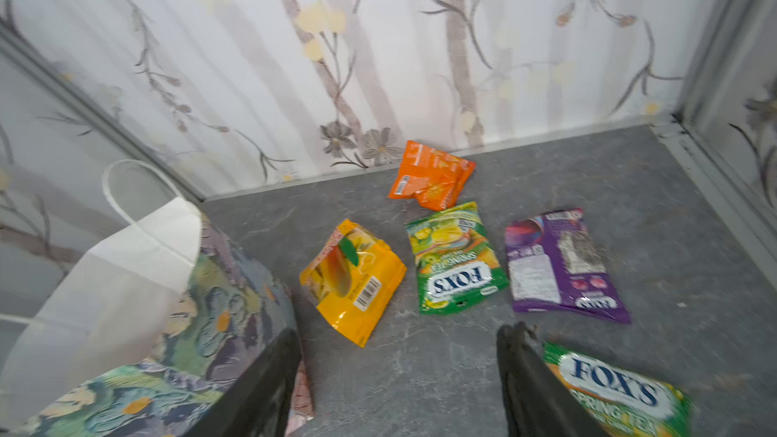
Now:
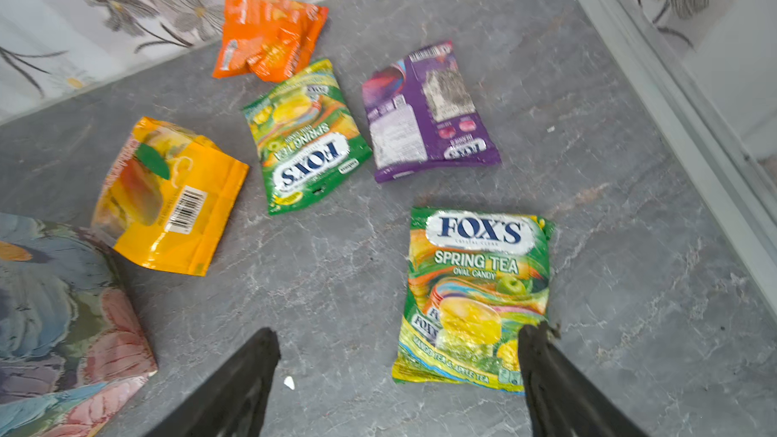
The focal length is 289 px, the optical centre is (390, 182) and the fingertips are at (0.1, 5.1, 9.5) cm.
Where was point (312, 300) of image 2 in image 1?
[446, 399]
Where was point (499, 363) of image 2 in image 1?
out of view
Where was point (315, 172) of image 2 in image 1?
[461, 288]
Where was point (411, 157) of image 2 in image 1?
[546, 298]
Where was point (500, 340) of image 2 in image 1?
out of view
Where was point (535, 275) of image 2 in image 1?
out of view
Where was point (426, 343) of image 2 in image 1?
out of view
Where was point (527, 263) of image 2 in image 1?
[665, 430]
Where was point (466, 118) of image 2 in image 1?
[596, 276]
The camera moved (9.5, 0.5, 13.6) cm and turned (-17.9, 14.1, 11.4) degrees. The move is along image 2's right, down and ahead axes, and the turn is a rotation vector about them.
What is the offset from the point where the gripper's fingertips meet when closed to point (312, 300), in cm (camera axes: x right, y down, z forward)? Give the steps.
In image 1: (446, 399)
Lens distortion: small
Without the rotation = (446, 399) rotated by (17.9, -14.1, -11.4) degrees = (398, 272)
Shift in x = 398 - 312 = 86 px
Pixels from centre = 398 - 390 = 8 px
Depth = (focal length * move right - pixels from centre * move ahead) / shift = (289 * 9.5 - 8 * 13.6) / 86 = (2745.5 - 108.8) / 86 = 2636.7 / 86 = 30.7 cm
Right of the camera ~ -8.4 cm
Down from the camera ~ 11.7 cm
From the fingertips = (right, down, depth) - fingertips = (-8.4, 11.7, 30.7) - (0.1, 5.1, 9.5) = (-8.5, 6.6, 21.2) cm
Between the fingers? no
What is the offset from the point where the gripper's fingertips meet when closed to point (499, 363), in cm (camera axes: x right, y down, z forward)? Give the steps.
In image 1: out of view, so can't triangulate
Depth by eye ~ 23.3 cm
Right of the camera ~ 8.8 cm
Down from the camera ~ 13.6 cm
From the fingertips = (right, down, depth) - fingertips = (8.8, 13.6, 23.3) - (0.1, 5.1, 9.5) = (8.7, 8.5, 13.8) cm
Between the fingers? no
